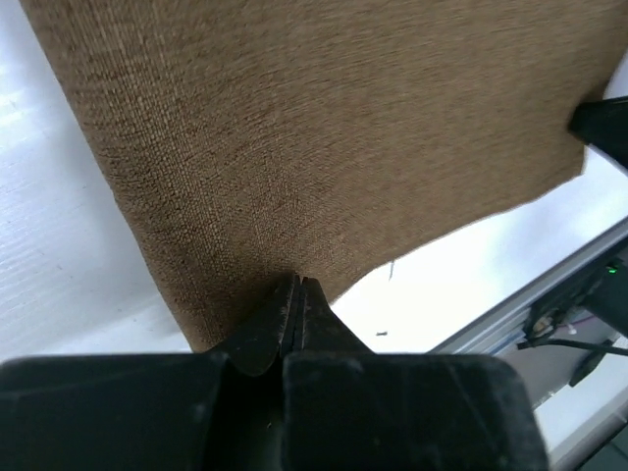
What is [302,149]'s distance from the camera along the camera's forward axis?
13.6cm

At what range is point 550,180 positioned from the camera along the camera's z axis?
239 mm

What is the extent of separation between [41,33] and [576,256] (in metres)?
0.427

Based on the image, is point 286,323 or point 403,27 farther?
point 403,27

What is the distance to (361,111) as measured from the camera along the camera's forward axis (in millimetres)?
142

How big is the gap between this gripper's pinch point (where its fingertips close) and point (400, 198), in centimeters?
6.4

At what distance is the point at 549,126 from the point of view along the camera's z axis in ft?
0.695

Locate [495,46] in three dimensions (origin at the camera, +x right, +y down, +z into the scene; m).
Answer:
(0.076, -0.083, 0.162)

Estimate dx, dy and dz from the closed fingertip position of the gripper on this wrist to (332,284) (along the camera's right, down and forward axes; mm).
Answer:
(13, 3, 24)

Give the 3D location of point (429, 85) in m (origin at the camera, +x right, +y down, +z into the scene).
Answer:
(0.045, -0.062, 0.154)

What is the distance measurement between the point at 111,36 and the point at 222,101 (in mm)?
31

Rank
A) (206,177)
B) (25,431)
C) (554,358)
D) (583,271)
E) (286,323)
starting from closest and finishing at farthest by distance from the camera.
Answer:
1. (25,431)
2. (286,323)
3. (206,177)
4. (583,271)
5. (554,358)

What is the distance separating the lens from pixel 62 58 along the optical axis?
88 mm

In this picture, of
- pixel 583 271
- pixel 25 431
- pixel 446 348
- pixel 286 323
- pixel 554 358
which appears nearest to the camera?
pixel 25 431

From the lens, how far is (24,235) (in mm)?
107

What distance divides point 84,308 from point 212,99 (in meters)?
0.083

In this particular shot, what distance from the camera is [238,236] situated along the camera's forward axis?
13.4 cm

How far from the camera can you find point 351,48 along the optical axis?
0.416 feet

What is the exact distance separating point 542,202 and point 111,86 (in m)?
0.274

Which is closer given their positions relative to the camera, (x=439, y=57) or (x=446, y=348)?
(x=439, y=57)

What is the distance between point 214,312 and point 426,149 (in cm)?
11.4

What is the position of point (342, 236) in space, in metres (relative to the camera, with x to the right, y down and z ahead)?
(0.011, -0.002, 0.167)

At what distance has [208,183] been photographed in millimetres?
120

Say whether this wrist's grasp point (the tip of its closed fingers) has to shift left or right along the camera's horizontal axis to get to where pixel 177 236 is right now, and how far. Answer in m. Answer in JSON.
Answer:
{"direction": "left", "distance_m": 0.039}

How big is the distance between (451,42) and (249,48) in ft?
0.280

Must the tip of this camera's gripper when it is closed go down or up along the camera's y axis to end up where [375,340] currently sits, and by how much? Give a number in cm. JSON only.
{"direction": "down", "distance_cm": 5.1}

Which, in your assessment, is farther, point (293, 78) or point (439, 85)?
point (439, 85)
